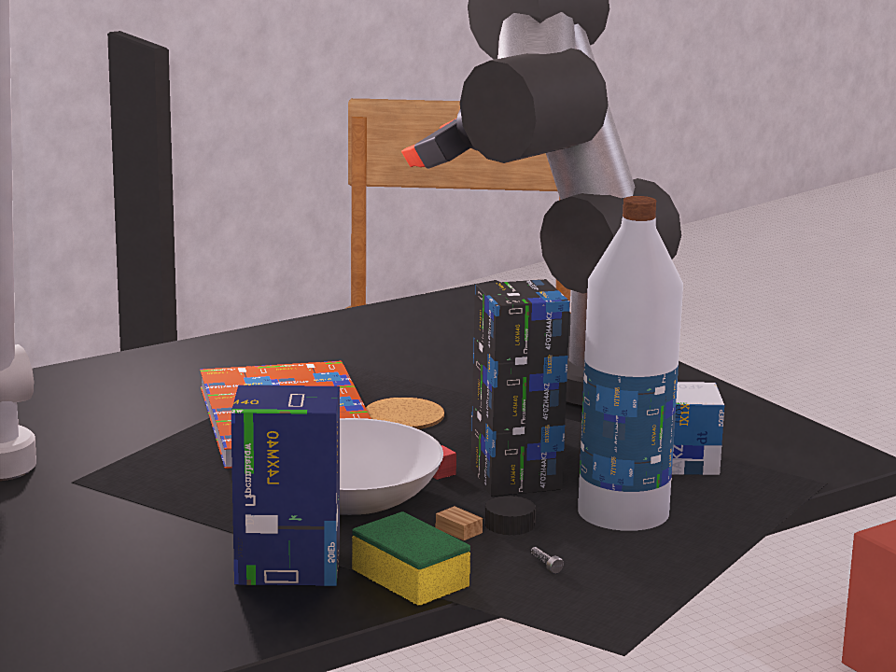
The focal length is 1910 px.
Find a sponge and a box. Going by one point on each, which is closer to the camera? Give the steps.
Sponge: at (411, 558), depth ≈ 164.5 cm
Box: at (519, 386), depth ≈ 184.1 cm
Comparison: 164.5 < 184.1
Closer: sponge
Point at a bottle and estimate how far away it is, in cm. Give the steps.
Pixel: (630, 377)
Edges: (620, 529), (641, 196)
Size in pixels = √((641 − 620)² + (529 − 196)²) = 334 px
Physical size ≈ 31.6 cm
Depth = focal length × physical size ÷ size in pixels = 1910 × 31.6 ÷ 334 = 180.7 cm
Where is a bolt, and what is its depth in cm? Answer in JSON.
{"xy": [550, 561], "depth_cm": 170.9}
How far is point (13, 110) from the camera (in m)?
4.136
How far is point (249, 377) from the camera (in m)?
2.113
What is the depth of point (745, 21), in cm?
579.2
